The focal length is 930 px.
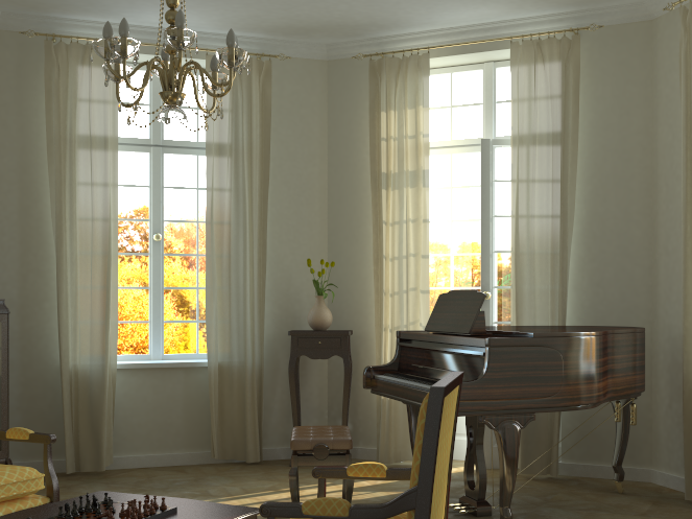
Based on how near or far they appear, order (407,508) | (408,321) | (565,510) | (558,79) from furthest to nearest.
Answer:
(408,321) → (558,79) → (565,510) → (407,508)

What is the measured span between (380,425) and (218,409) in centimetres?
137

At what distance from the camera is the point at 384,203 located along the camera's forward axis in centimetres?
776

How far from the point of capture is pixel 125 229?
802 centimetres

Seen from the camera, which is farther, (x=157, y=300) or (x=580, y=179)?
(x=157, y=300)

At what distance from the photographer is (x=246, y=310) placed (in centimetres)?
774

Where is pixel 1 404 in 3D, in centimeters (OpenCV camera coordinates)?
(-245, 104, 671)

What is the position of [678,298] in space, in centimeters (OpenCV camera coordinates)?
(241, 28, 656)

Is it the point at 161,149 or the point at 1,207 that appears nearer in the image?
the point at 1,207

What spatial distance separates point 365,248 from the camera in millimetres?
8021

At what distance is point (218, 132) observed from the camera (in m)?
7.81

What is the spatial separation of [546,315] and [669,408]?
1.15m

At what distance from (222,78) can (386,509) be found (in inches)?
89.8

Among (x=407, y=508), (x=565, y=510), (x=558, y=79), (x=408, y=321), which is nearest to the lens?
(x=407, y=508)

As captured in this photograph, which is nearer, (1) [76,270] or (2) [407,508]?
(2) [407,508]

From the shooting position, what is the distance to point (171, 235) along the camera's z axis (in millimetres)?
8126

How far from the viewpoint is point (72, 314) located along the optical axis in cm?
741

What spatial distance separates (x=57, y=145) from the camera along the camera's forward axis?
7382mm

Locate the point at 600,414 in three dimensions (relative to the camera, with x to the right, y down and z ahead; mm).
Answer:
(1966, 1191, 7008)

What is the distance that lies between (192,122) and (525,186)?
9.81 feet

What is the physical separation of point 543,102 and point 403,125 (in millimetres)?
1191

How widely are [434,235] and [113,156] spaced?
9.01 feet

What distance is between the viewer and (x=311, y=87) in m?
8.22
